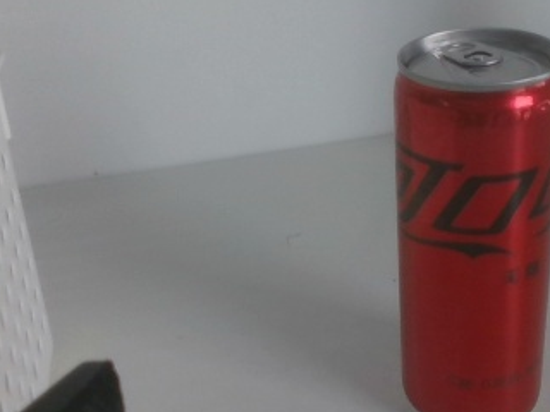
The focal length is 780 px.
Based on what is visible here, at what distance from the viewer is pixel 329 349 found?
0.370m

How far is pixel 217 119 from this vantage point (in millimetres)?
557

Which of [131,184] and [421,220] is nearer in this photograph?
[421,220]

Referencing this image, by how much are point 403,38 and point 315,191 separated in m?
0.128

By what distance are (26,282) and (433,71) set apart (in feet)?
0.626

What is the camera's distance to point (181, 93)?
21.43 inches

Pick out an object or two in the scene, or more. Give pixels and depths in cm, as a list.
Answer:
- can [478, 227]: 24.8 cm

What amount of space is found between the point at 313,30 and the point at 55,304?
0.248m

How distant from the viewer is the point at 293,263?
441mm

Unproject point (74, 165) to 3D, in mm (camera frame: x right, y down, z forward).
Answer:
(-140, -28, 562)

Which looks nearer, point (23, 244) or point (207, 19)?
point (23, 244)

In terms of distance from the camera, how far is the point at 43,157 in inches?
21.90

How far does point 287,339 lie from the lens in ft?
1.248

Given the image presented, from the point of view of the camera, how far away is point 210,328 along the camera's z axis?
0.394 m

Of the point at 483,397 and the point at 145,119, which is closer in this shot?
the point at 483,397

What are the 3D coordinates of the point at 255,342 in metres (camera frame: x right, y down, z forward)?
(-0.009, 0.067, 0.380)

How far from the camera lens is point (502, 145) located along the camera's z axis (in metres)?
0.231

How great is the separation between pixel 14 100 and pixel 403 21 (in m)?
0.266
